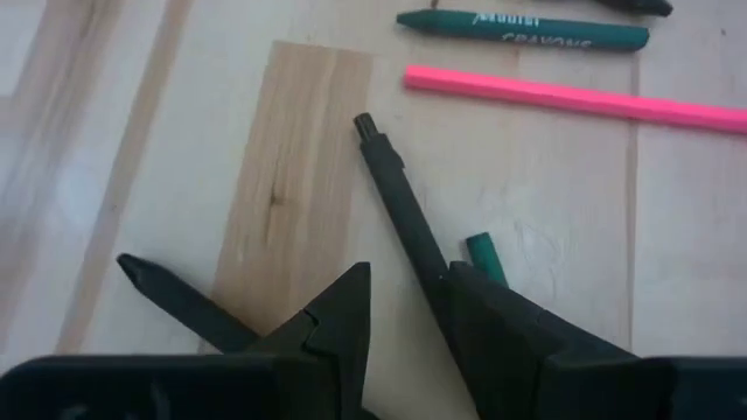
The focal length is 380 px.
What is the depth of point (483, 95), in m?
0.13
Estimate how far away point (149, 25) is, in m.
0.14
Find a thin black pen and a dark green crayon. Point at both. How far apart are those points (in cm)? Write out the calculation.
Thin black pen: pixel (402, 228), depth: about 12.1 cm
Dark green crayon: pixel (522, 30), depth: about 13.4 cm
Gap across the image: about 8.2 cm
Depth gap = 13.4 - 12.1 = 1.3 cm
Total distance = sqrt(gap across the image^2 + depth gap^2) = sqrt(8.2^2 + 1.3^2) = 8.3 cm
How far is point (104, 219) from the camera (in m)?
0.12
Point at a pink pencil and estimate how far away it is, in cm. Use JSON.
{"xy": [579, 98], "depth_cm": 12.9}
